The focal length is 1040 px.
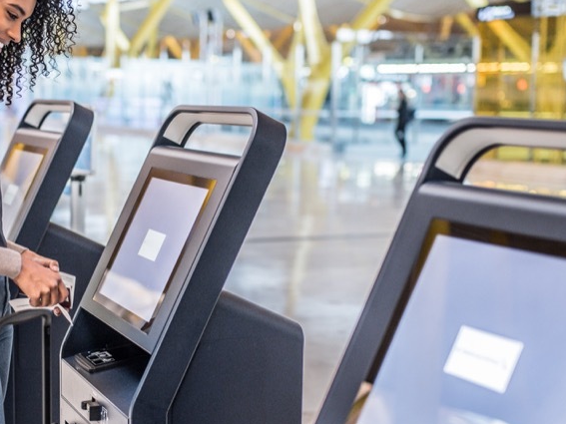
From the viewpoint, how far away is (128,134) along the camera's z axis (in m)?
36.4

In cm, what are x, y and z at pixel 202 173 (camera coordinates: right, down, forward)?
(-18, -9, 235)

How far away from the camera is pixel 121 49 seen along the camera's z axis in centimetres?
4746

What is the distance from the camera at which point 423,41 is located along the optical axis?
3667 cm

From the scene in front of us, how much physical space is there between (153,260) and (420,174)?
894 mm

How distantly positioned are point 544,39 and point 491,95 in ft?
5.56

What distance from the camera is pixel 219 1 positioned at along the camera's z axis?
48.1m

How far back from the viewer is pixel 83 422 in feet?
7.94

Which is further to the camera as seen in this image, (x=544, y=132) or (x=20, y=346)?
(x=20, y=346)

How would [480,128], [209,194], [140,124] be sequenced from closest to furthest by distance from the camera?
[480,128]
[209,194]
[140,124]

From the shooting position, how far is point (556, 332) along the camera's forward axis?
1345mm

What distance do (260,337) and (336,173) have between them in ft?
60.5

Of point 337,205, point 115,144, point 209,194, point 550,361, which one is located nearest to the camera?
point 550,361

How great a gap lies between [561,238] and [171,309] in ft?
3.17

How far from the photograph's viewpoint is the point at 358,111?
31.0 m

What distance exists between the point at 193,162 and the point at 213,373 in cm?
50

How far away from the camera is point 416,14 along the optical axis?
46469 millimetres

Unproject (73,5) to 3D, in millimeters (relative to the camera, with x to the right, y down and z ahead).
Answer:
(-513, -505, 2540)

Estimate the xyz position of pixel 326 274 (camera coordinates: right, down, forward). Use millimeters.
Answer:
(355, 513, 8507)

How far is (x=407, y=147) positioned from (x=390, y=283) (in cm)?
2723

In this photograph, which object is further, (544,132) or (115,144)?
(115,144)

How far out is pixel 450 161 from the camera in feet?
5.61

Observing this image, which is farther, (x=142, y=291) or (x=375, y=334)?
(x=142, y=291)
